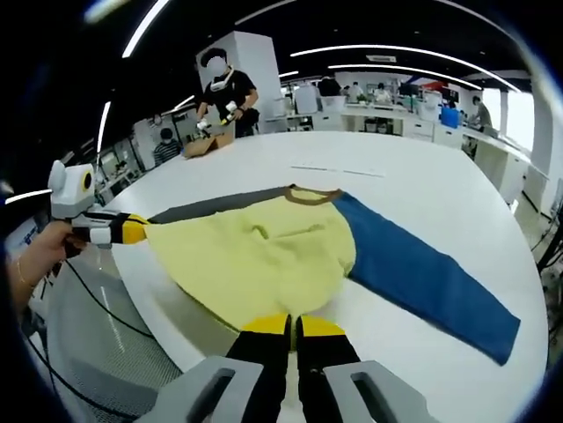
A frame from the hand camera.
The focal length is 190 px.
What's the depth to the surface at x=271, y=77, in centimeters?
258.0 cm
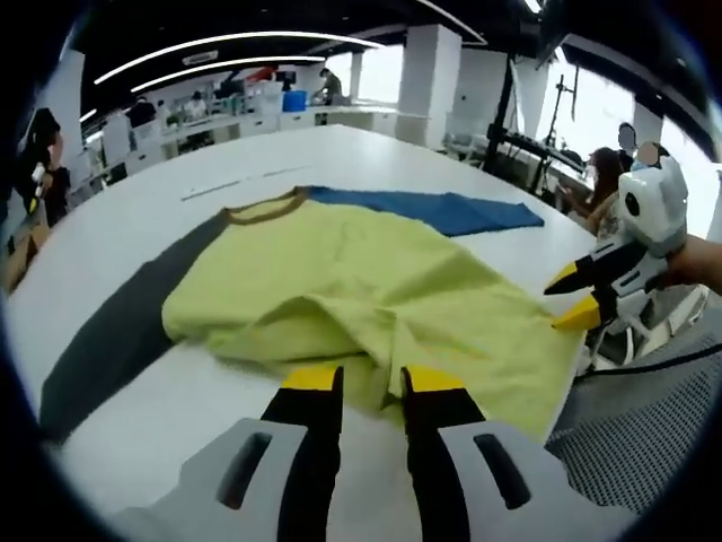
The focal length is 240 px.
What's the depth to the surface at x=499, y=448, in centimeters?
4.7 cm
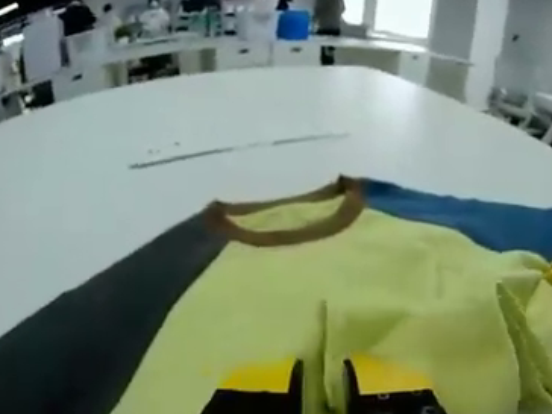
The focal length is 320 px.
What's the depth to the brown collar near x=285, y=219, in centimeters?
25.6 cm
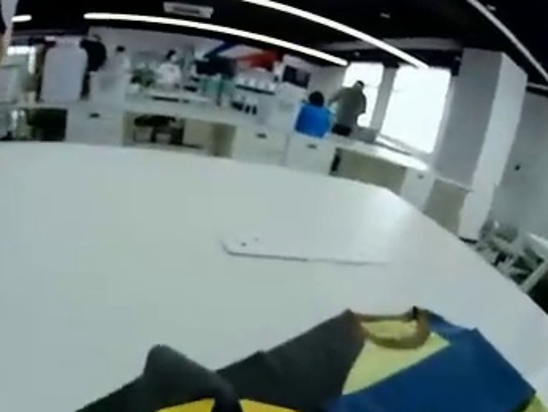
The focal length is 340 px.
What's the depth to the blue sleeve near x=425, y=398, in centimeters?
27.0 cm
